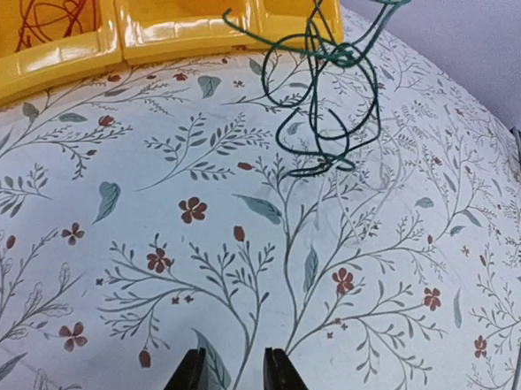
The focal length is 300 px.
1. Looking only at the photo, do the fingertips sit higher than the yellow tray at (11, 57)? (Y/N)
N
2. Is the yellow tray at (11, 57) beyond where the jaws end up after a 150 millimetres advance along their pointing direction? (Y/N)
N
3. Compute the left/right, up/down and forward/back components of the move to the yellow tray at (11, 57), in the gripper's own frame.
0.156 metres left; 0.116 metres up; 0.118 metres forward
